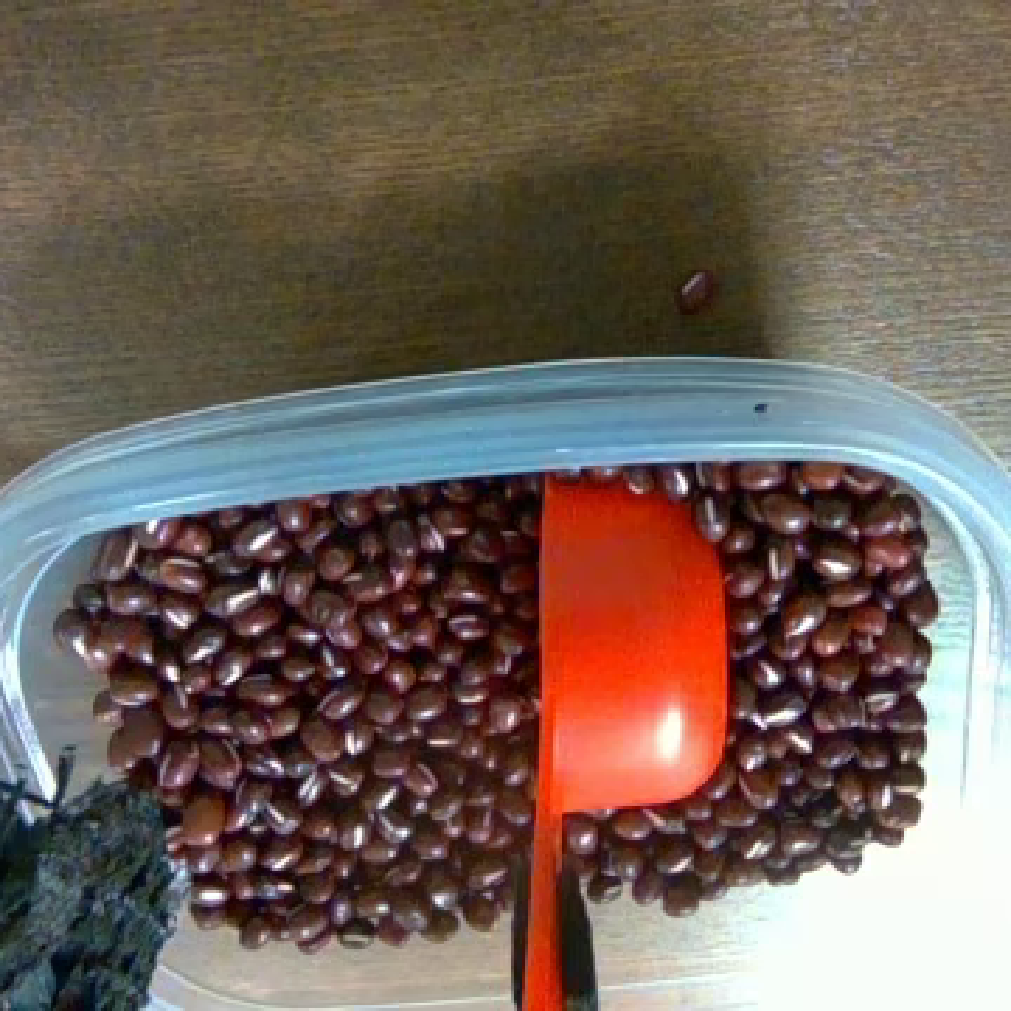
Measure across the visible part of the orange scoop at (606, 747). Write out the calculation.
Physical span ≈ 2.9 cm
Edges: (539, 745), (719, 751)
Span in the image = √((719 − 539)² + (751 − 745)²) = 180 px
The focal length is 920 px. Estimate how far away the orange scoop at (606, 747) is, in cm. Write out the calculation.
Distance = focal length × physical span ÷ span in the image = 920 × 2.9 ÷ 180 = 14.8 cm
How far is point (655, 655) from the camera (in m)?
0.137
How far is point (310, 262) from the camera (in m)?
0.176
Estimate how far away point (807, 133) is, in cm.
17.0
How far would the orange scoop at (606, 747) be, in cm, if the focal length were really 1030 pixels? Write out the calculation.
Distance = focal length × physical span ÷ span in the image = 1030 × 2.9 ÷ 180 = 16.6 cm
